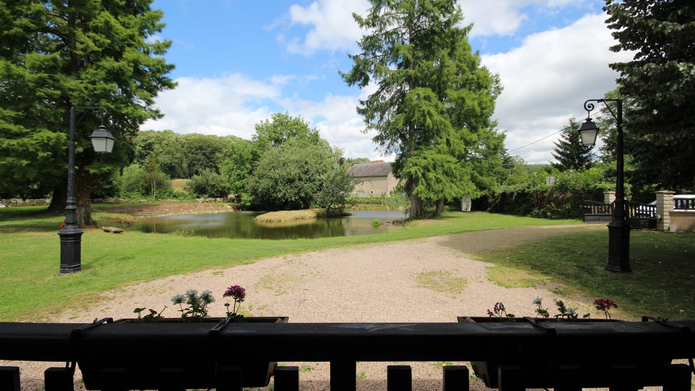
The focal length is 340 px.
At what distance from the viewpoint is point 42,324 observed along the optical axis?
1.39 metres

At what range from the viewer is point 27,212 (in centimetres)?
2452

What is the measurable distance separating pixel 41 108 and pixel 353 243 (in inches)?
539

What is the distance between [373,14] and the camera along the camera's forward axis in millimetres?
22297

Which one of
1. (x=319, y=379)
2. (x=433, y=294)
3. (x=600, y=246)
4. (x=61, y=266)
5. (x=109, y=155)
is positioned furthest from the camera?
(x=109, y=155)

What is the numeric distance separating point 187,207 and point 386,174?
33.9m

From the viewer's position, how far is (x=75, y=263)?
767 cm

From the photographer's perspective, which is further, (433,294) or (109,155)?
(109,155)

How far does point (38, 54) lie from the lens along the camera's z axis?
13859 millimetres

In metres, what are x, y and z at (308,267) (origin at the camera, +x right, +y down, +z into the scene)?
(-0.94, 1.74, 8.31)

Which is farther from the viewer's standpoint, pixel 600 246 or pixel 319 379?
pixel 600 246

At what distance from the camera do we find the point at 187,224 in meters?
24.9

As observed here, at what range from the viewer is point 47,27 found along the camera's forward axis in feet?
48.4

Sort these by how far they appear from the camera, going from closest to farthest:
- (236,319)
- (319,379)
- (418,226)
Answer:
(236,319) < (319,379) < (418,226)

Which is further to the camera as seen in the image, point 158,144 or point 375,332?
point 158,144

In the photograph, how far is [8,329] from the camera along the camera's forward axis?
4.76 feet

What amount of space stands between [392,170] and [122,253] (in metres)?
18.3

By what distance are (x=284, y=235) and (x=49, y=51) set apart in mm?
13798

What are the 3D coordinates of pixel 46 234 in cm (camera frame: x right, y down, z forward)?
(-1242, 160, 1420)

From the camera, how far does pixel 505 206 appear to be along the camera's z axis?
29844mm

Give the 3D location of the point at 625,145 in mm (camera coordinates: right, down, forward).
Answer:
(5889, -1062, 7293)

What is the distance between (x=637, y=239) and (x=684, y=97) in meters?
8.19

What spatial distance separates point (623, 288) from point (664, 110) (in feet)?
10.4
